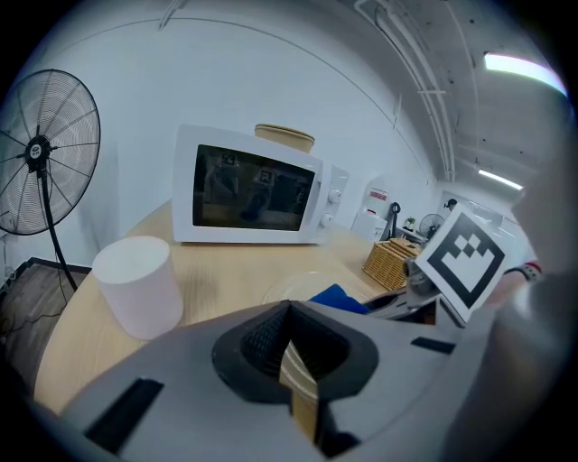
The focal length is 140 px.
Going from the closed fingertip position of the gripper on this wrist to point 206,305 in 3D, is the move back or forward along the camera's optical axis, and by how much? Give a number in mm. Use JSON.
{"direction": "forward", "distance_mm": 54}

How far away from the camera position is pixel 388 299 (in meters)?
0.143

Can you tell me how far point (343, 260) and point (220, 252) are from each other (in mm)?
348

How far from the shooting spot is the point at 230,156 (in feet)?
0.785

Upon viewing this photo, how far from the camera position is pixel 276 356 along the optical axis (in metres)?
0.078

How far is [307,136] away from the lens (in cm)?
31.3

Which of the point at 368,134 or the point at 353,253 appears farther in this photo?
the point at 368,134

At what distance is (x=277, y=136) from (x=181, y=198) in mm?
266

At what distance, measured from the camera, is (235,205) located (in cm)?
28.6

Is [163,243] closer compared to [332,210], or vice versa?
[163,243]

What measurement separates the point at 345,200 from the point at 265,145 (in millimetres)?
1381

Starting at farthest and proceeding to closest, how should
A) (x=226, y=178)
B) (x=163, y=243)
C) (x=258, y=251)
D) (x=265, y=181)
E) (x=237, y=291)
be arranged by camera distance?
(x=258, y=251)
(x=265, y=181)
(x=226, y=178)
(x=237, y=291)
(x=163, y=243)

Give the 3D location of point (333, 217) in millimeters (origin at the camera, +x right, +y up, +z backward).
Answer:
(144, 49, -421)

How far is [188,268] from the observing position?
0.215 meters

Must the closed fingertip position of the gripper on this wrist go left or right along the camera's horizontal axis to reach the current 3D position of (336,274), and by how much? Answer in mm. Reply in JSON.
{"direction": "right", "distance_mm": 111}

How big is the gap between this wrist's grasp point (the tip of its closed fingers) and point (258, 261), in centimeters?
20.3

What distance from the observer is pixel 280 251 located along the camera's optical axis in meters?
0.365

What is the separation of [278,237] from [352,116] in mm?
1506

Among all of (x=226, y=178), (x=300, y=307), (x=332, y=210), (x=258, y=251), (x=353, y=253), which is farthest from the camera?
(x=353, y=253)

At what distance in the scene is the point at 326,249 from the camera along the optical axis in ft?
1.471

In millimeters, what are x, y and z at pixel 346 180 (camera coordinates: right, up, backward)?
(174, 158, -378)

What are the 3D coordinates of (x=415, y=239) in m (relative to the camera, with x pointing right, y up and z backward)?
(2.559, -0.146, -2.153)

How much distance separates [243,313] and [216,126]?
104.0 centimetres

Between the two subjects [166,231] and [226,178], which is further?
[166,231]

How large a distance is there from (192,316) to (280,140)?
1.300ft

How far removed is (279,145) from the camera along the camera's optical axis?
26.8cm

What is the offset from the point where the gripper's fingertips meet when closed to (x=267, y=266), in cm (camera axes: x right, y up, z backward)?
(-5.3, -2.1, -18.0)
